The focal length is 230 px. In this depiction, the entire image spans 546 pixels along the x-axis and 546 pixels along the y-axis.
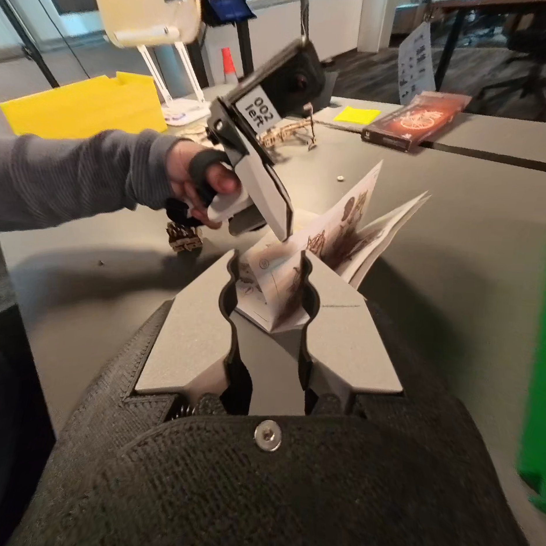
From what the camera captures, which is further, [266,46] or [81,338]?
[266,46]

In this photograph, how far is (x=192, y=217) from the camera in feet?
0.786

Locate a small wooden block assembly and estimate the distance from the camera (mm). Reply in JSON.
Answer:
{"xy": [183, 235], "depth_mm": 275}

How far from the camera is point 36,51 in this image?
2.452 ft

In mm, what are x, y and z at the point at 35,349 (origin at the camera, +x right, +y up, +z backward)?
(-230, -74, -224)

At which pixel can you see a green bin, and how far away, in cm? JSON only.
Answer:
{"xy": [538, 421], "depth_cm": 13.9}

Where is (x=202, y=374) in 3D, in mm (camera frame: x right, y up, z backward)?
(-20, -29, -66)

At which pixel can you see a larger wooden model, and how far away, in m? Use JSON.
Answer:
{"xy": [284, 133], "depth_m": 0.446}

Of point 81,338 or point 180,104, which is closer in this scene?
point 81,338

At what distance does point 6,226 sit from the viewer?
247 mm

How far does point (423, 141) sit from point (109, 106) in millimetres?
635

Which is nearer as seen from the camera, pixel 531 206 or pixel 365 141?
pixel 531 206

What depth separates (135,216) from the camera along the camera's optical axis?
355mm

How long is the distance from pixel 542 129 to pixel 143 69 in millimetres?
3208

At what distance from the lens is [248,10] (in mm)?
1403

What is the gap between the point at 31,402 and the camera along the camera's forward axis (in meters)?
0.287

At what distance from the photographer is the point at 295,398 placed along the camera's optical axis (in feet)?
0.575

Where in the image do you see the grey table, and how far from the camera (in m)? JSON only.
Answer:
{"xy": [444, 235], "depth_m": 0.264}

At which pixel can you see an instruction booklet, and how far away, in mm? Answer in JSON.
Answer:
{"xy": [339, 235], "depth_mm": 193}

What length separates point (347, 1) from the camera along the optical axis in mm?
3649

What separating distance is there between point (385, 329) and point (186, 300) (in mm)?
76

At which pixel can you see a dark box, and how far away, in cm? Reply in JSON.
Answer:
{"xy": [414, 121], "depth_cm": 42.0}

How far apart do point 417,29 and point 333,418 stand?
8.765ft
